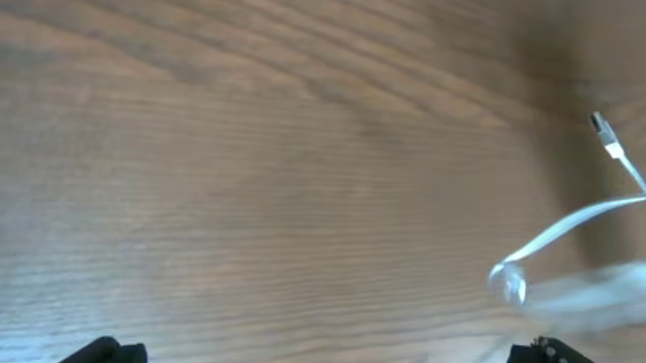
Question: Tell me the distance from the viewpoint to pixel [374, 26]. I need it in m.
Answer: That's 0.341m.

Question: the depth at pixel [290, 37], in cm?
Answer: 30.3cm or so.

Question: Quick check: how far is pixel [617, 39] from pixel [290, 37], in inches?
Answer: Straight line: 16.0in.

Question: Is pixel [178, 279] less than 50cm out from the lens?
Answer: Yes.

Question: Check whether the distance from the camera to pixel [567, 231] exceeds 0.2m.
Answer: Yes.

